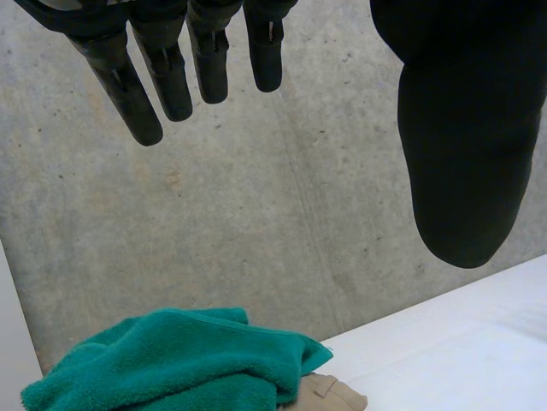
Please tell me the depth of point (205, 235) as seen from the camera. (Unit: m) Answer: 0.671 m
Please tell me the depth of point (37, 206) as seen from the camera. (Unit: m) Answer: 0.615 m
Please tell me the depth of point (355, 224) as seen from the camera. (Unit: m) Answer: 0.730 m
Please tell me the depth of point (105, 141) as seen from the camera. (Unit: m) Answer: 0.640 m
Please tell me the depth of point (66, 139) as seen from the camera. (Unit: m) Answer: 0.626 m
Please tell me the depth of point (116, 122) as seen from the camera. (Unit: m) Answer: 0.644 m
